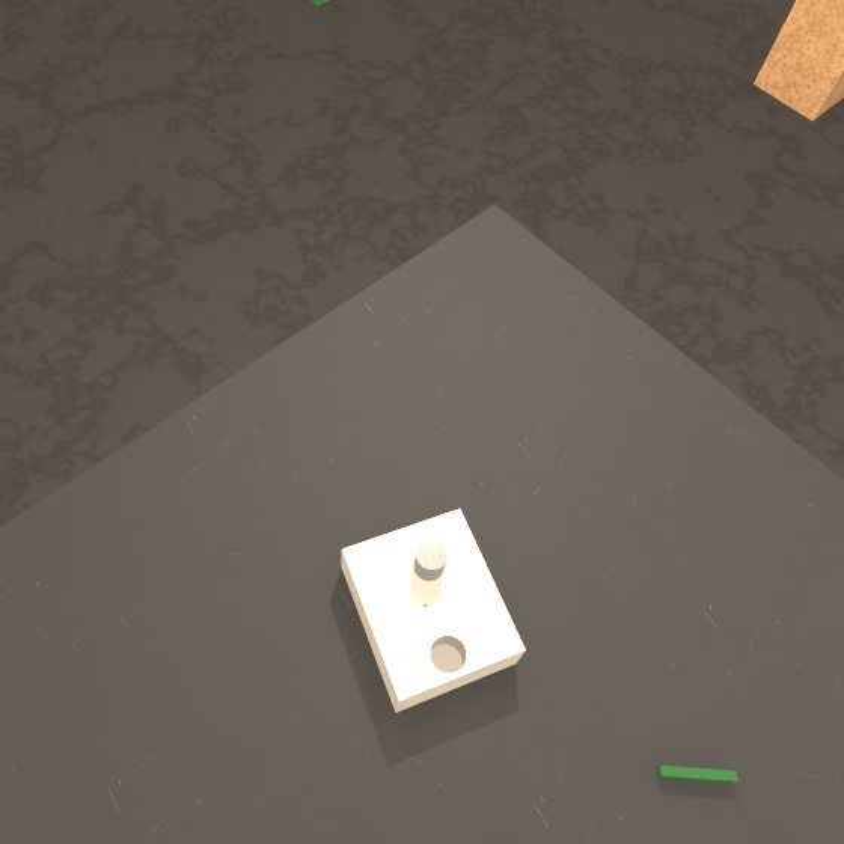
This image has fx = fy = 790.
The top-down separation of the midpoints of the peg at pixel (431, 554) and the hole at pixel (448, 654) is 10.1cm.
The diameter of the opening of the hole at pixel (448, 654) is 4.0cm.
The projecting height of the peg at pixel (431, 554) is 3.5cm.
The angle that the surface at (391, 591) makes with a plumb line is 90°.
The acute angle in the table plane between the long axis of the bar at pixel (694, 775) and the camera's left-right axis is 3°.
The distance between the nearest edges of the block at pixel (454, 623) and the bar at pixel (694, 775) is 18.4cm.
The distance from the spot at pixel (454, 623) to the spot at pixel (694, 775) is 30.4cm.
